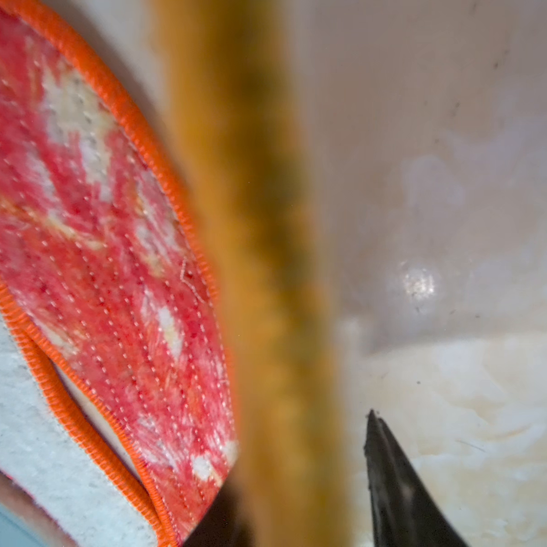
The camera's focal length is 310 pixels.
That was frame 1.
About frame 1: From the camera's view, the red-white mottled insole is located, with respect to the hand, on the left.
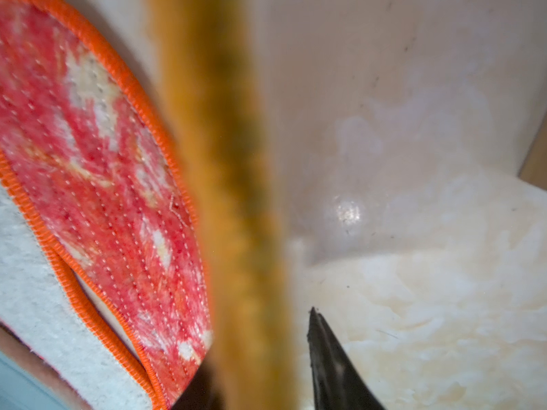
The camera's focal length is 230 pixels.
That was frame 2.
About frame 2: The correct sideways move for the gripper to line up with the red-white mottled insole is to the left.
